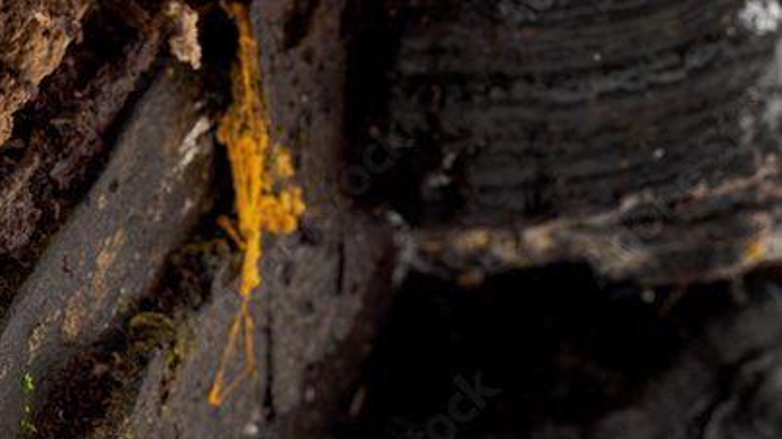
At what distance from the camera does the yellow fungus at x=252, y=194 appear? In inches, please.
~22.4 inches
Report the depth value at the spot at x=417, y=130. In inches, please.
~23.5 inches
How far away from the viewer does the spot at x=602, y=223 sit? In inches, please.
~23.1 inches
Camera distance of the spot at x=693, y=103? In inches, please.
~22.5 inches
Looking at this photo, what's the depth of the spot at x=393, y=87? In inches, please.
~23.6 inches
Determine the distance from the spot at x=417, y=130 to the yellow fungus at x=252, y=194. In inches, please.
~2.3 inches
